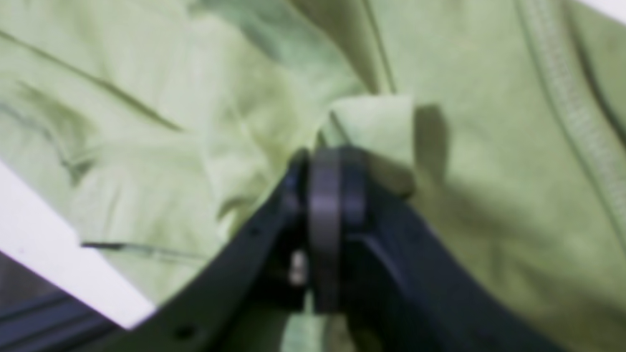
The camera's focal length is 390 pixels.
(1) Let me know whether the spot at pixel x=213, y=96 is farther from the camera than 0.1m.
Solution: yes
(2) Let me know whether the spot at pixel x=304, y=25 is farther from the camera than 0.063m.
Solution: yes
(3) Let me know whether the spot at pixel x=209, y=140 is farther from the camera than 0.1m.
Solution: yes
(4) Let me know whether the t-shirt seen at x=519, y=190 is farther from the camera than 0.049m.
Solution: yes
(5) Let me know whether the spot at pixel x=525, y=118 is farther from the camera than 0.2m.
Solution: no
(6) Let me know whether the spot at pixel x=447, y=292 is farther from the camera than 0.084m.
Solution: no
